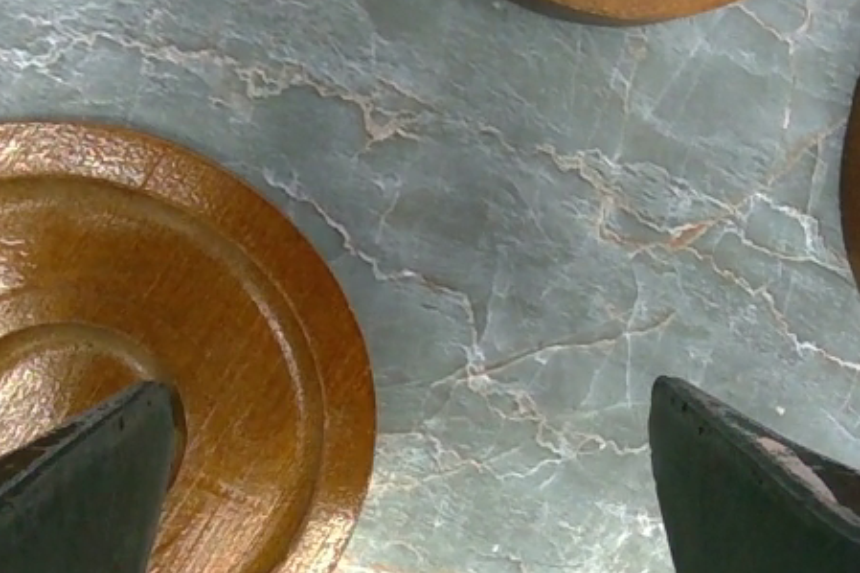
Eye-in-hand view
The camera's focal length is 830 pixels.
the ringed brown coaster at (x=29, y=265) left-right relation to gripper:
left
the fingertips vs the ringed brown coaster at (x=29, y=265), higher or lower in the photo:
lower
